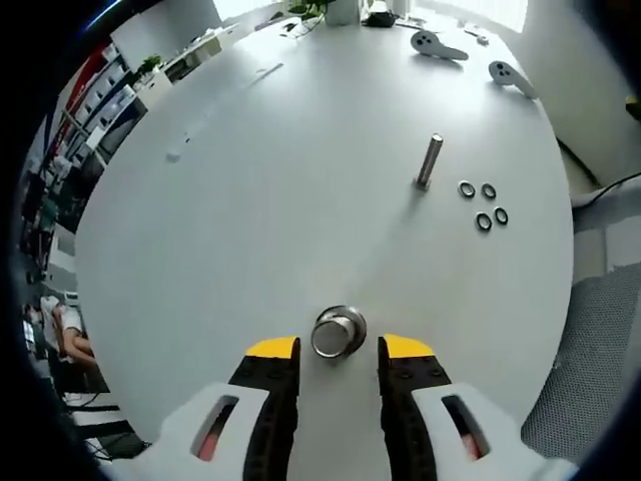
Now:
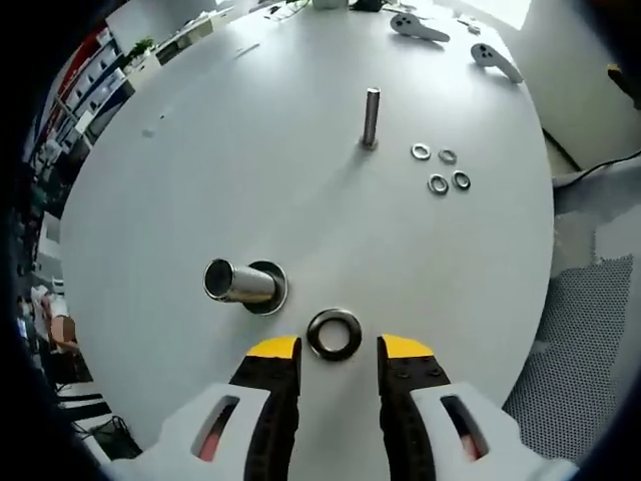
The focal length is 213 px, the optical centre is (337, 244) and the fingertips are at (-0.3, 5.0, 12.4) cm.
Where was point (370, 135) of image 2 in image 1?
[425, 176]
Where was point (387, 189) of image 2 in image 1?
[442, 229]
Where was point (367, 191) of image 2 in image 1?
[425, 231]
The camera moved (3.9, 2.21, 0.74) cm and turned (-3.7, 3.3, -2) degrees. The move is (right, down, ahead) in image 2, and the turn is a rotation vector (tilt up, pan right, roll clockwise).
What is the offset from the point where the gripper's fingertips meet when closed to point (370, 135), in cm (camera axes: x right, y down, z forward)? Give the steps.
Same point in image 1: (425, 176)
Lens distortion: too large to triangulate
Depth ≈ 15.3 cm
Right of the camera ≈ 2.6 cm
Down from the camera ≈ -8.7 cm
Offset = (right, down, depth) − fingertips = (2.6, -8.7, 15.3) − (-0.3, 5.0, 12.4) = (2.9, -13.7, 2.9) cm
Between the fingers? no
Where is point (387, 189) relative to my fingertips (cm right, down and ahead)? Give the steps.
Same point in image 1: (442, 229)
Lens distortion: too large to triangulate
Depth ≈ 15.6 cm
Right of the camera ≈ 3.8 cm
Down from the camera ≈ -4.2 cm
Offset = (right, down, depth) − fingertips = (3.8, -4.2, 15.6) − (-0.3, 5.0, 12.4) = (4.1, -9.2, 3.2) cm
Between the fingers? no
